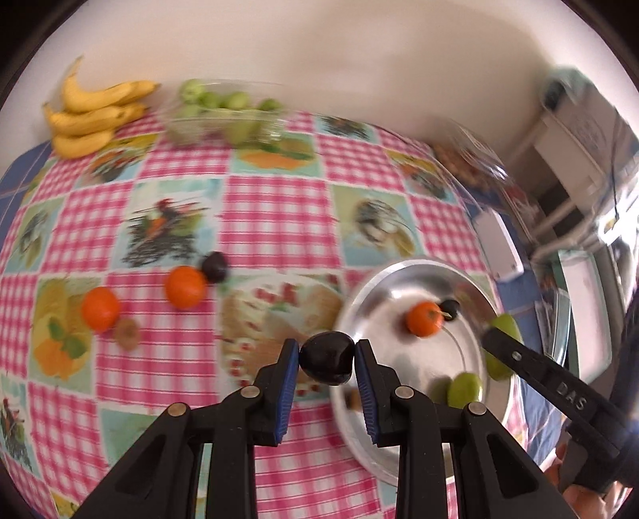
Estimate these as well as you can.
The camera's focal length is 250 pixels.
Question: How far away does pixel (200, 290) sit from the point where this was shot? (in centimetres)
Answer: 17.3 centimetres

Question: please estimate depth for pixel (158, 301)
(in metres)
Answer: 0.178 metres

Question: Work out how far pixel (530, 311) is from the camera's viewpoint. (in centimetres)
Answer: 32.0 centimetres

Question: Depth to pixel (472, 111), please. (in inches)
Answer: 14.2 inches

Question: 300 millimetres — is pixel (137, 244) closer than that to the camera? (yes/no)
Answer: yes

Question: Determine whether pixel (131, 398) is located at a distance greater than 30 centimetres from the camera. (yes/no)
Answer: no

